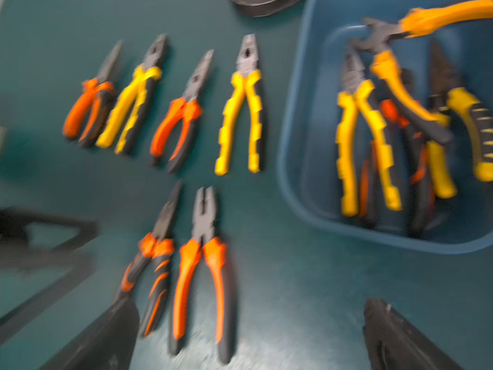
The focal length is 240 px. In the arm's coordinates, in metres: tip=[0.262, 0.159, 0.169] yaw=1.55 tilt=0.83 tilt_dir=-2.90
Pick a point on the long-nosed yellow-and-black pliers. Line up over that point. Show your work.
Long-nosed yellow-and-black pliers: pixel (247, 75)
Where the gripper would land: (291, 288)
Error right in the picture: about -0.039 m
Error up in the picture: about 0.226 m
Picture right, in the arm's axes = (cos(yaw), sin(yaw)) = (cos(1.55), sin(1.55)) = (0.021, 1.000)
Picture up, in the arm's axes = (-sin(yaw), cos(yaw)) = (-1.000, 0.021)
Move = error right * picture right + error up * picture up = -0.039 * (0.021, 1.000) + 0.226 * (-1.000, 0.021) = (-0.227, -0.034) m
New position = tip + move = (0.262, 0.159) + (-0.227, -0.034) = (0.035, 0.125) m
Length of the move = sqrt((-0.227)^2 + (-0.034)^2) = 0.230 m
Lined up before the move (within 0.02 m)? 0.230 >= 0.02, so no
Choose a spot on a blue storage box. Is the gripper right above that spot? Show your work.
Blue storage box: pixel (484, 46)
Where the gripper would land: (291, 288)
Error right in the picture: about 0.189 m
Error up in the picture: about 0.200 m
Picture right, in the arm's axes = (cos(yaw), sin(yaw)) = (cos(1.55), sin(1.55)) = (0.021, 1.000)
Picture up, in the arm's axes = (-sin(yaw), cos(yaw)) = (-1.000, 0.021)
Move = error right * picture right + error up * picture up = 0.189 * (0.021, 1.000) + 0.200 * (-1.000, 0.021) = (-0.196, 0.193) m
New position = tip + move = (0.262, 0.159) + (-0.196, 0.193) = (0.066, 0.352) m
Length of the move = sqrt((-0.196)^2 + 0.193^2) = 0.275 m
Lined up (within 0.02 m)? 0.275 >= 0.02, so no
